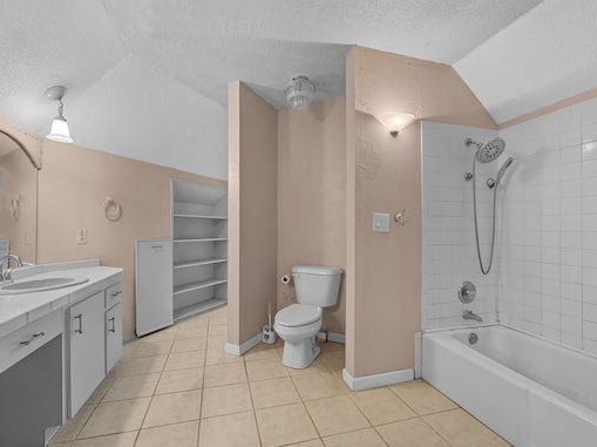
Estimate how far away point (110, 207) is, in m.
2.521
